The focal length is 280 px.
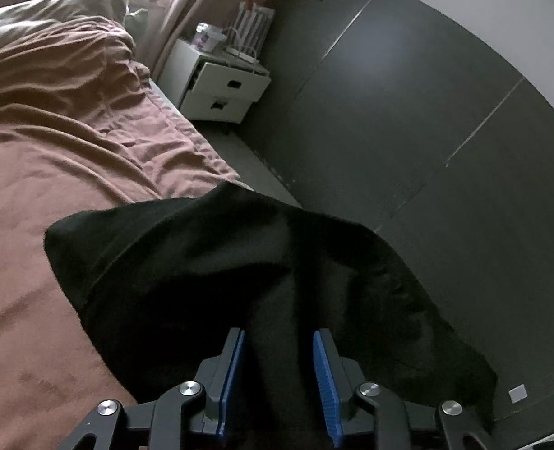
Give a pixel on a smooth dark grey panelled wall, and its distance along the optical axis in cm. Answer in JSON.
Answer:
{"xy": [432, 130], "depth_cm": 84.8}

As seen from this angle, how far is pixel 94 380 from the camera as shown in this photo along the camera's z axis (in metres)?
0.152

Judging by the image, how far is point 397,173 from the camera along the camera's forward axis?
963mm

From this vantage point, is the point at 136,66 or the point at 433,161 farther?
the point at 433,161

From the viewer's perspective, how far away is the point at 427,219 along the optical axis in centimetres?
91.5

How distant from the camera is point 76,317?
0.177 metres

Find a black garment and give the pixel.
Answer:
(203, 276)

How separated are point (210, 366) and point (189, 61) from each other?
1.213 meters

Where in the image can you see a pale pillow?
(45,18)

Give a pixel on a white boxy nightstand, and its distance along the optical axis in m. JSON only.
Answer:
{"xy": [226, 85], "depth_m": 1.102}

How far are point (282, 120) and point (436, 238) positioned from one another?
33.45 inches

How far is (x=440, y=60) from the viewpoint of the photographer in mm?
763

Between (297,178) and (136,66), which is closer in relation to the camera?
(136,66)

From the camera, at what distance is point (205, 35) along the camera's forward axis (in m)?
0.929

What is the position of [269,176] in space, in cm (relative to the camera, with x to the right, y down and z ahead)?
(-3.6, -23.6, 132.4)

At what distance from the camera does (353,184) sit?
3.566ft

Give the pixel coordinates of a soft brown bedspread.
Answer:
(27, 203)

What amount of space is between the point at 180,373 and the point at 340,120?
1125 mm

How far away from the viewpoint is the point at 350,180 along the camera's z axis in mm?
1094

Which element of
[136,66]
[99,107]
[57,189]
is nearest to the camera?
[57,189]

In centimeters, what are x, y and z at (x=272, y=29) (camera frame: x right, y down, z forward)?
(-2.2, -102.0, 117.0)

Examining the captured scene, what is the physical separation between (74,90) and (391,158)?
995 millimetres
